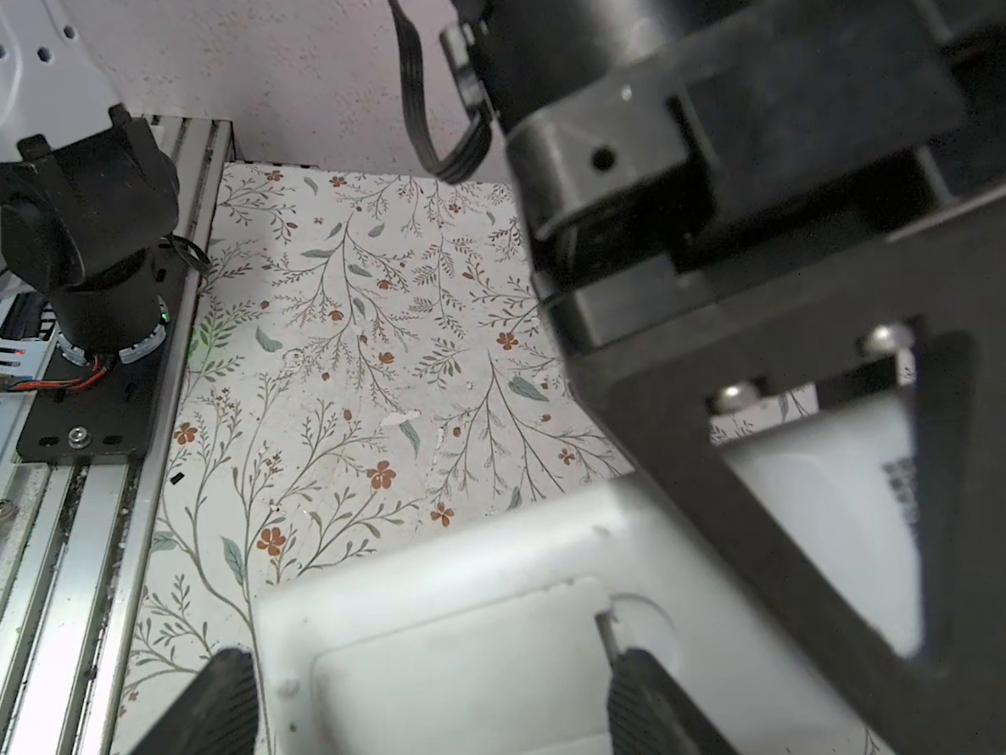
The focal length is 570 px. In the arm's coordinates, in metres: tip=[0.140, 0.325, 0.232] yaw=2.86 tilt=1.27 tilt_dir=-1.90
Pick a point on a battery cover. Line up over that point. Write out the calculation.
Battery cover: at (454, 690)
Going straight down, the gripper lands at: (417, 710)
Offset right in the picture ≈ 0.006 m
Offset up in the picture ≈ 0.003 m
Picture right, in the arm's axes = (cos(yaw), sin(yaw)) = (cos(2.86), sin(2.86)) = (-0.961, 0.278)
Picture up, in the arm's axes = (-sin(yaw), cos(yaw)) = (-0.278, -0.961)
Move = offset right * picture right + offset up * picture up = 0.006 * (-0.961, 0.278) + 0.003 * (-0.278, -0.961) = (-0.007, -0.001) m
Goal = tip + move = (0.140, 0.325) + (-0.007, -0.001) = (0.133, 0.324) m
Length of the move = sqrt((-0.007)^2 + (-0.001)^2) = 0.007 m
Lined up before moving (within 0.02 m)? 0.007 < 0.02, so yes
